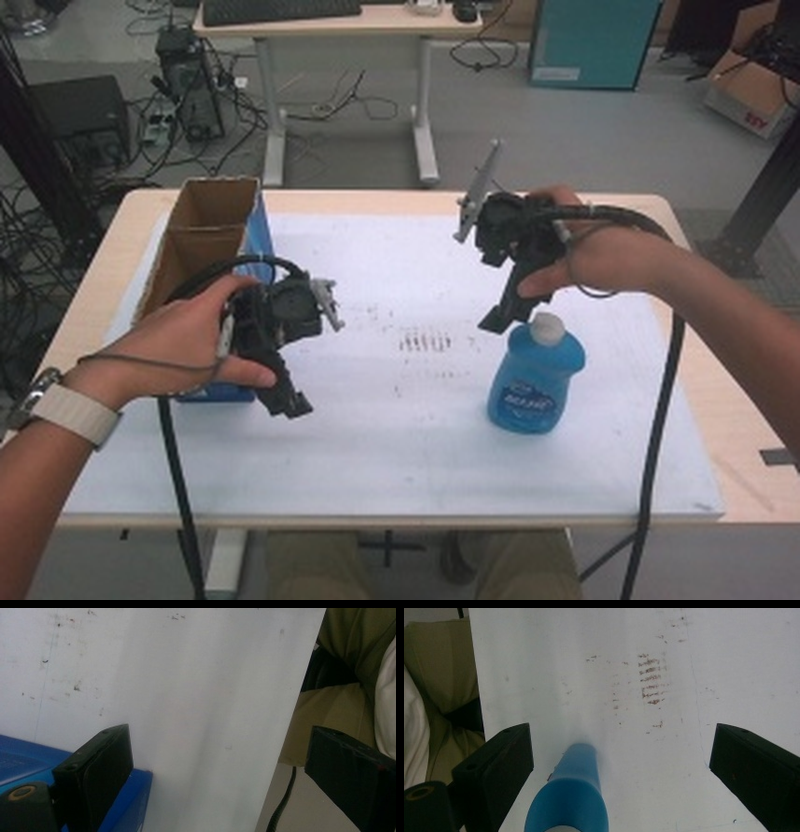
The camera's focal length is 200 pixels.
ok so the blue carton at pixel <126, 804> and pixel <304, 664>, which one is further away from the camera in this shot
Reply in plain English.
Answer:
Pixel <304, 664>.
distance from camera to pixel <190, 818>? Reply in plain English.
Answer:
10.3in, roughly.
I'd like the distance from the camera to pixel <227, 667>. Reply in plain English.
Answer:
Its depth is about 9.3in.
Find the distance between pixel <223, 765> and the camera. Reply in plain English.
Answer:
9.9in, roughly.
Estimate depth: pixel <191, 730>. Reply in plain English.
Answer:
I'd estimate 9.7in.
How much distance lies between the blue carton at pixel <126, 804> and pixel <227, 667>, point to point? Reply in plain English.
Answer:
About 7.0in.
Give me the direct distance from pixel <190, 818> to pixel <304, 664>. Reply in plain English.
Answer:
~9.3in
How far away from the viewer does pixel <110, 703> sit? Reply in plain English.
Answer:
The depth is 9.7in.
